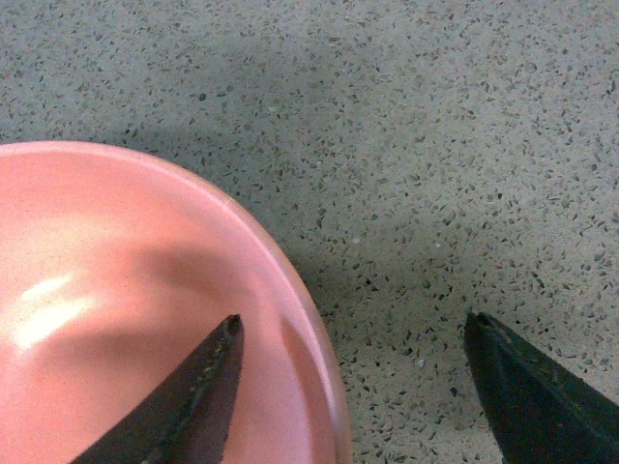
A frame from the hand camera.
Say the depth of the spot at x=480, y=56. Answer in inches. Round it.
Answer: 6 in.
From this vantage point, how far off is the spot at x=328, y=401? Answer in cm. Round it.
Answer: 8 cm.
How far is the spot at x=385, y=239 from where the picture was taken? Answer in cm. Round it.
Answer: 14 cm.
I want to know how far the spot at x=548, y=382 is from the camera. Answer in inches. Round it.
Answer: 3 in.
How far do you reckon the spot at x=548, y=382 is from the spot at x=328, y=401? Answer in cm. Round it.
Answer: 4 cm.
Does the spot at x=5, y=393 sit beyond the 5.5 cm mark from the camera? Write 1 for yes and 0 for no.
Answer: 1
